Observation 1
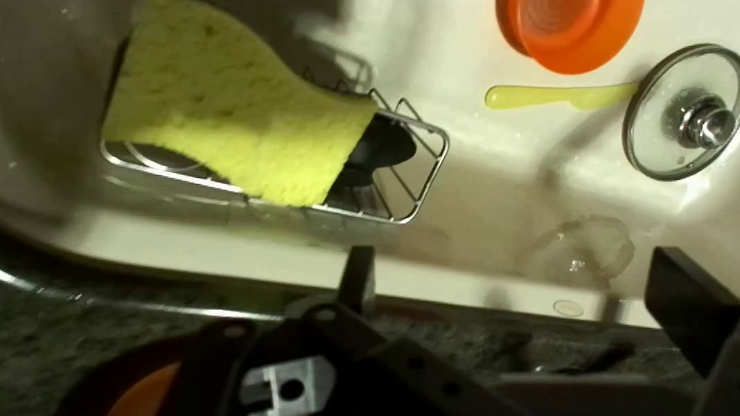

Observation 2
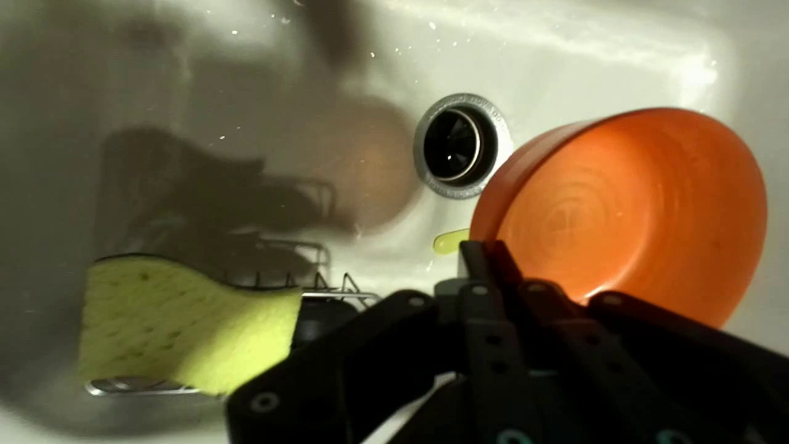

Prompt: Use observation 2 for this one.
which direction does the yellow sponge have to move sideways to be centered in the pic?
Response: Right

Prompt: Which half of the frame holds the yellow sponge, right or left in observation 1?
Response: Left

